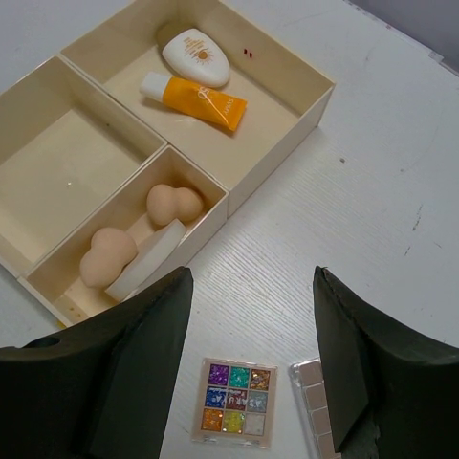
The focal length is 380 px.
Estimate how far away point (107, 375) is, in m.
0.072
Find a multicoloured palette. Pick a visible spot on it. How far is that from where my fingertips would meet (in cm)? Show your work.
Where the fingertips would meet: pixel (252, 276), depth ≈ 14.9 cm
Multicoloured palette: pixel (236, 389), depth ≈ 34.2 cm
Ahead = object depth - fingertip depth = 34.2 - 14.9 = 19.3 cm
Right of the fingertips ≈ -2.2 cm
Down from the fingertips ≈ 12.5 cm
Straight-line distance = √(ahead² + right² + down²) = √(19.3² + (-2.2)² + 12.5²) = 23.1 cm
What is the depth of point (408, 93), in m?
0.484
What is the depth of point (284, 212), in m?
0.411
